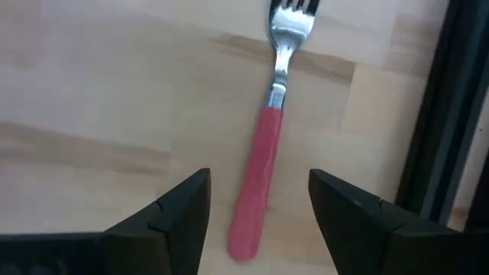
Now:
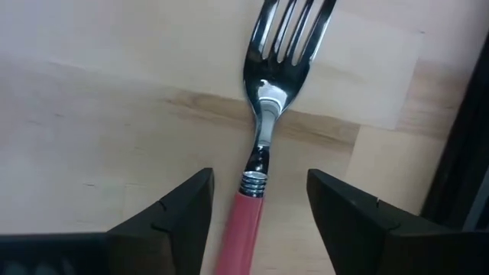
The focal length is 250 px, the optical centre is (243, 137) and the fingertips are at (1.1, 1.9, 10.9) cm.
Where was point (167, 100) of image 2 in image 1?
[213, 40]
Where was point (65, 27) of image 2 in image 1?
out of view
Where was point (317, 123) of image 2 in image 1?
[322, 60]
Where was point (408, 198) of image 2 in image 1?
[395, 142]
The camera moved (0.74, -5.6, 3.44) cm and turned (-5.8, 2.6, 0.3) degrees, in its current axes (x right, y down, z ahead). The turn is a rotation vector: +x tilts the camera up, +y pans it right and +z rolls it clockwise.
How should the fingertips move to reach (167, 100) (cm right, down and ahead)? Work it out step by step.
Match in image 1: (213, 40)
Lens distortion: small
Without the rotation = (213, 40) rotated by (5.8, -2.6, -0.3) degrees = (199, 9)
Disparity in y = 9 - 100 = -91 px
Pixels from centre = 9 - 137 = -128 px
Depth = (focal length · move down - pixels from centre · move ahead) / disparity = (250 · (-5.6) - (-128) · 3.44) / (-91) = (-1400 - (-440.32)) / (-91) = -959.68 / (-91) = 10.5 cm
Right of the camera = (x - centre x) · depth / focal length = (167 - 243) · 10.5 / 250 = -3.2 cm
Down from the camera = (y - centre y) · depth / focal length = (100 - 137) · 10.5 / 250 = -1.6 cm
From the fingertips = (right, down, depth) - fingertips = (-3.2, -1.6, 10.5) - (1.1, 1.9, 10.9) = (-4.3, -3.5, -0.4) cm
Would the fingertips close on that exact spot? no
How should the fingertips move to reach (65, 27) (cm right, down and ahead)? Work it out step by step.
Match in image 1: out of view, so can't triangulate
Depth by eye ≈ 9.2 cm
Right of the camera = (x - centre x) · depth / focal length = (65 - 243) · 9.2 / 250 = -6.6 cm
Down from the camera = (y - centre y) · depth / focal length = (27 - 137) · 9.2 / 250 = -4.0 cm
From the fingertips = (right, down, depth) - fingertips = (-6.6, -4.0, 9.2) - (1.1, 1.9, 10.9) = (-7.7, -5.9, -1.7) cm
Would the fingertips close on that exact spot? no
